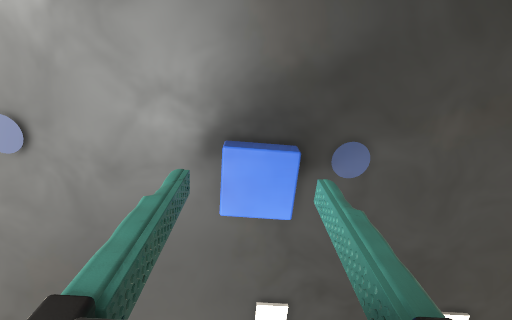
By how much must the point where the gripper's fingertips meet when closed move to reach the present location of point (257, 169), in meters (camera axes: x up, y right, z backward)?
(0.010, 0.003, -0.019)

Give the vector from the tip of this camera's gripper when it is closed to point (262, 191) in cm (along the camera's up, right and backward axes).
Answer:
(-0.6, 0.6, -2.5)

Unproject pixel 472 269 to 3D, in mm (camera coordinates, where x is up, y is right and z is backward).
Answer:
(-102, 202, -242)

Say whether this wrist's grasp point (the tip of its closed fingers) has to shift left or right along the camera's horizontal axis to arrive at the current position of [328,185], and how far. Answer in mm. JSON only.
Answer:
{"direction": "right", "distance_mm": 45}

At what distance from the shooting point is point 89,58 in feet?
0.579

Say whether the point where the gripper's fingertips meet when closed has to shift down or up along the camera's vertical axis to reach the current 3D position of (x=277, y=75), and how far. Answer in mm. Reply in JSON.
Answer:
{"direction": "up", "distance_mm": 76}

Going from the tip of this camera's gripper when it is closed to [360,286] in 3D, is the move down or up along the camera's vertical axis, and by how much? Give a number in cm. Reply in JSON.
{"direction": "down", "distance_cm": 3.1}

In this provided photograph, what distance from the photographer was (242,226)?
8.77 inches

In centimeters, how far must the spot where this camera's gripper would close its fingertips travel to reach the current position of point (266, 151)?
2.8

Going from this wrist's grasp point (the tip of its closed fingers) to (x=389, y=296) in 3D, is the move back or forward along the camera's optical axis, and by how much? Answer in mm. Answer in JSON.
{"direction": "back", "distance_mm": 87}

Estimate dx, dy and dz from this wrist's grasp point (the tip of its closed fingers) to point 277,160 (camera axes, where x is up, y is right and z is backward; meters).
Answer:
(0.017, 0.017, -0.017)

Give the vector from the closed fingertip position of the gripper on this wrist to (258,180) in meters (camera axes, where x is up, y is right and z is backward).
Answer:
(0.002, 0.004, -0.022)

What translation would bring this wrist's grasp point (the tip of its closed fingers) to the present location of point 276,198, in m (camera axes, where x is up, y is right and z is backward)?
(-0.012, 0.017, -0.027)

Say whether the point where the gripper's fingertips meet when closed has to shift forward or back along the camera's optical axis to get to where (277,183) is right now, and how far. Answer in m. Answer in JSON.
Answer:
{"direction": "forward", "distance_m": 0.023}

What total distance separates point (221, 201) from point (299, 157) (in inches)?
2.61

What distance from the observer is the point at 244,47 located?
0.576 ft

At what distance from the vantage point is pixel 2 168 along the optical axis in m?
0.202

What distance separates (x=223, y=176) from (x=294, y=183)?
0.171ft

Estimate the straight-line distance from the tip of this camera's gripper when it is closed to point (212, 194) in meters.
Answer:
0.057

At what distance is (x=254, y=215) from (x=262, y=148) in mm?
53
